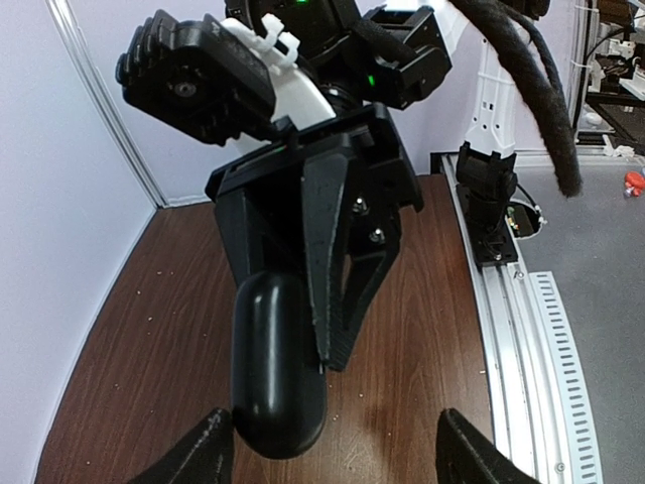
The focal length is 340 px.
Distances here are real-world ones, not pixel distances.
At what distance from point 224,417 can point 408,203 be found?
128 millimetres

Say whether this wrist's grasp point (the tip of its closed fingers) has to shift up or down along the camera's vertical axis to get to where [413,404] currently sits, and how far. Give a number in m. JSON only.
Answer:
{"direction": "down", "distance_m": 0.128}

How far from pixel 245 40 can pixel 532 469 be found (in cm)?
43.8

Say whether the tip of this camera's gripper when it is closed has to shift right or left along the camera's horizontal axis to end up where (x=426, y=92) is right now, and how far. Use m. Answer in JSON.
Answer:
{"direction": "right", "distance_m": 0.066}

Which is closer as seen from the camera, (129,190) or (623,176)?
(623,176)

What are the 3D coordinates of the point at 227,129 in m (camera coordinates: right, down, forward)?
(-0.038, -0.045, 0.114)

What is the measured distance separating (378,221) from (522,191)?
21.07 inches

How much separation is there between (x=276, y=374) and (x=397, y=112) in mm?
643

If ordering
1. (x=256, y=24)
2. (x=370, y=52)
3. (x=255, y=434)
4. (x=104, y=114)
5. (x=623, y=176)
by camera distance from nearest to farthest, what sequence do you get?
(x=255, y=434)
(x=256, y=24)
(x=370, y=52)
(x=623, y=176)
(x=104, y=114)

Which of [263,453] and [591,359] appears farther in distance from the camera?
[591,359]

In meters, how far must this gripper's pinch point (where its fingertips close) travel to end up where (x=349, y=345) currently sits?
0.035

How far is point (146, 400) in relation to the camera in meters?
0.432

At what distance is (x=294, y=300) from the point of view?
11.0 centimetres

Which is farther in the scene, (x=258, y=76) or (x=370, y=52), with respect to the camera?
(x=370, y=52)

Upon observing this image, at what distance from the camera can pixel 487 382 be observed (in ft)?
1.189

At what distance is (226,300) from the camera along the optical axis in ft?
1.767

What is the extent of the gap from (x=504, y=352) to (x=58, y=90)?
3.080 ft

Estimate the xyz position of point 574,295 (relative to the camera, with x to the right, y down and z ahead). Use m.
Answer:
(0.351, 0.063, 0.401)

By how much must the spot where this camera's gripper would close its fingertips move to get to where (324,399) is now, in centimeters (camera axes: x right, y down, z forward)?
(-0.4, -0.3, 1.5)

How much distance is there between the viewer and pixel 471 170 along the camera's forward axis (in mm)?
441

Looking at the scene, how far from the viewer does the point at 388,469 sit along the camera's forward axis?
32.0 centimetres

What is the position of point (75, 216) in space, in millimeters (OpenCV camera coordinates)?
(-540, -75, 573)

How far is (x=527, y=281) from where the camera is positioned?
17.23 inches

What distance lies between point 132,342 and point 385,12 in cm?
60.4

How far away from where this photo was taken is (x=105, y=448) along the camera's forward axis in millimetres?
381

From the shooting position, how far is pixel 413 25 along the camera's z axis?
19.5cm

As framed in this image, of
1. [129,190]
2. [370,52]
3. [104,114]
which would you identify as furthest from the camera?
[129,190]
